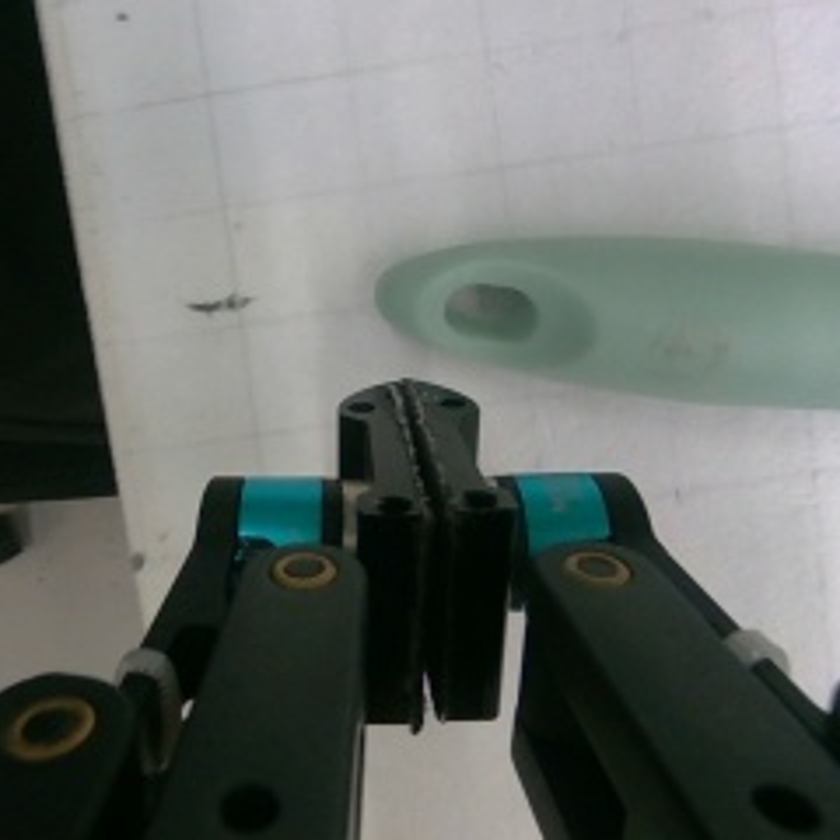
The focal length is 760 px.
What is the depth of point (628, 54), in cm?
12.9
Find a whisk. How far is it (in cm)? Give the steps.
Position in the image: (736, 323)
Edge pixels: (715, 399), (728, 242)
Size in pixels = sqrt((728 - 715)^2 + (399 - 242)^2) = 158 px
True size: about 2.3 cm
Distance from the camera = focal length * true size / size in pixels = 760 * 2.3 / 158 = 11.1 cm
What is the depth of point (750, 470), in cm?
13.4
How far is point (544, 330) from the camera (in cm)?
11.5
